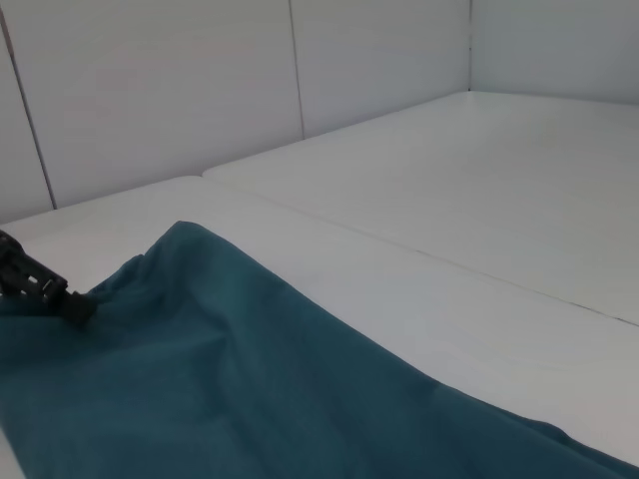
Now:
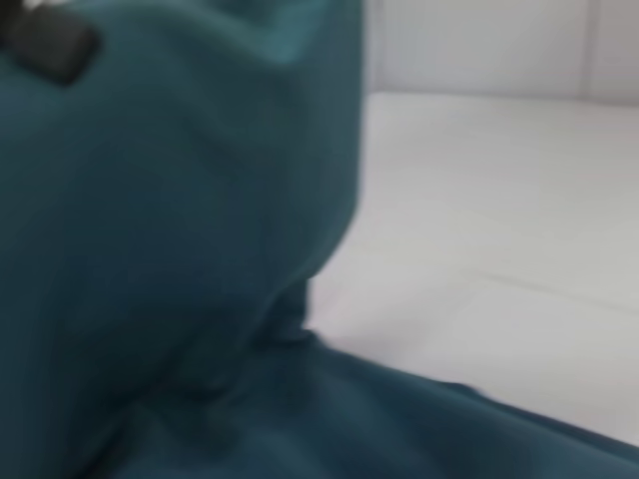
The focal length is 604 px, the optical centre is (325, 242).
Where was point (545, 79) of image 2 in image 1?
out of view
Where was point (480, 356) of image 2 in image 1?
[552, 391]
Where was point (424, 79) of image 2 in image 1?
[515, 78]
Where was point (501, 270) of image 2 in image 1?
[581, 299]
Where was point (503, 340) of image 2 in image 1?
[577, 375]
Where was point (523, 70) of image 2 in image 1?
[622, 72]
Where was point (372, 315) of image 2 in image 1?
[445, 338]
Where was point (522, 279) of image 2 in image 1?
[602, 310]
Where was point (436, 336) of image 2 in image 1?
[508, 366]
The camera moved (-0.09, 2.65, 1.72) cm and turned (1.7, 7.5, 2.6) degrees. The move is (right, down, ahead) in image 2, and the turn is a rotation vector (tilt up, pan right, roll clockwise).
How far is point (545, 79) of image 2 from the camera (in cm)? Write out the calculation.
Same point in image 1: out of view, so can't triangulate
Estimated depth ≈ 96.4 cm
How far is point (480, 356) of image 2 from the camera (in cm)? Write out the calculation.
Same point in image 1: (552, 391)
Lens distortion: small
Without the rotation = (552, 391) rotated by (-1.7, -7.5, -2.6) degrees = (473, 395)
Shift in y = 395 - 356 = 39 px
Pixels from centre = 395 - 242 = 153 px
Depth = (focal length × move down - pixels from centre × move ahead) / shift = (604 × 2.65 - 153 × 1.72) / 39 = (1600.6 - 263.16) / 39 = 1337.44 / 39 = 34.3 cm
